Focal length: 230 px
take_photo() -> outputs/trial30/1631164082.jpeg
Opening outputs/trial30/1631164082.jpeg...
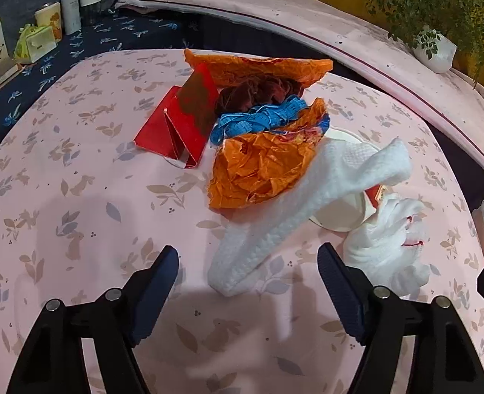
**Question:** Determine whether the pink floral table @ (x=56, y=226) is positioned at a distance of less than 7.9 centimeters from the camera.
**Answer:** no

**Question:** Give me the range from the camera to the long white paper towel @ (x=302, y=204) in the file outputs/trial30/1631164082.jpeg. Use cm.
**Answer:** 10.7 centimeters

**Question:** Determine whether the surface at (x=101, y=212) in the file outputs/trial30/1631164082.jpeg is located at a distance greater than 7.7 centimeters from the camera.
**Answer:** yes

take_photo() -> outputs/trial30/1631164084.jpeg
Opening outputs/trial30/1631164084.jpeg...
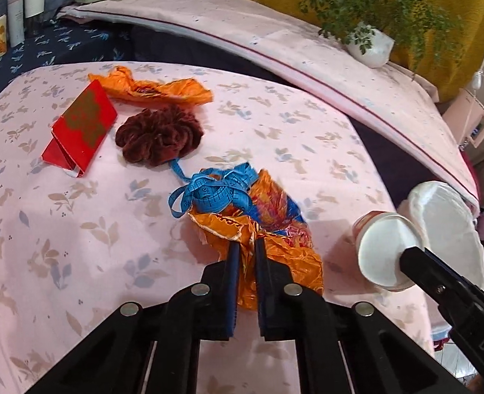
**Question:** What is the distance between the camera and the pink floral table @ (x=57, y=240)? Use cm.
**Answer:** 14.4 centimeters

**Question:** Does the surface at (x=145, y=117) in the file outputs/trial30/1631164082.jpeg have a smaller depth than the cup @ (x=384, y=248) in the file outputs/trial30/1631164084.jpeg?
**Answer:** no

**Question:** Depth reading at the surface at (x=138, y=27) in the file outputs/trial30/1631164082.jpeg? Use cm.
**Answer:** 46.4 centimeters

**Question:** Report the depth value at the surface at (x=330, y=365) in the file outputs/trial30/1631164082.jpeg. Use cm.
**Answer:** 11.7 centimeters

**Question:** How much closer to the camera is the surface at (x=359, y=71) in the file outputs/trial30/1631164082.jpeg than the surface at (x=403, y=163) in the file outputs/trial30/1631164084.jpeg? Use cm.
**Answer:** 7.3 centimeters

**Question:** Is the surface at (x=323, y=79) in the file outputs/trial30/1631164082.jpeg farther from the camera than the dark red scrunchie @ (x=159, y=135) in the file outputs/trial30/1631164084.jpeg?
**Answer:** yes

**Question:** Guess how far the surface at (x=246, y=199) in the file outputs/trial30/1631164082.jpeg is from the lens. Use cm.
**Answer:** 15.0 centimeters

